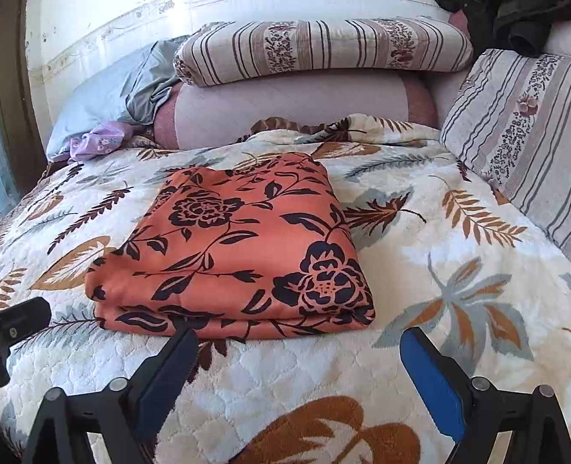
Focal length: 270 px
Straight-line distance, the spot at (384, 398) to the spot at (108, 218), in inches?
18.0 in

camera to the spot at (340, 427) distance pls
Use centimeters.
12.7 cm

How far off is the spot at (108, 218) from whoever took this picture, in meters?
0.378 m

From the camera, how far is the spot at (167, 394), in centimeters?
7.2 cm

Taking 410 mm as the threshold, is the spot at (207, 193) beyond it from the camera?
No

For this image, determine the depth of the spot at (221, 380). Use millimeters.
159 mm

